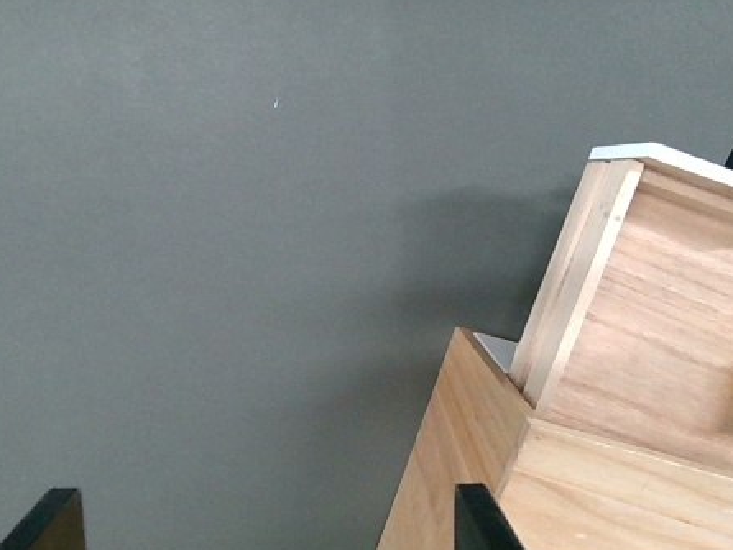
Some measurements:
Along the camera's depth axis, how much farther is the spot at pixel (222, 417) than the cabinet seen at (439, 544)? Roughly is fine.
~12 centimetres
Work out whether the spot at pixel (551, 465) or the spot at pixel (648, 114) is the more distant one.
the spot at pixel (648, 114)
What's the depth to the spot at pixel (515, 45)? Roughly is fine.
~54 centimetres
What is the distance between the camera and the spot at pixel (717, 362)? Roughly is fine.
~48 centimetres
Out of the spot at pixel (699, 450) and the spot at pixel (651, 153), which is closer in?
the spot at pixel (651, 153)
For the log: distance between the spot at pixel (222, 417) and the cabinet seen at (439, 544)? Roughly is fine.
~23 centimetres
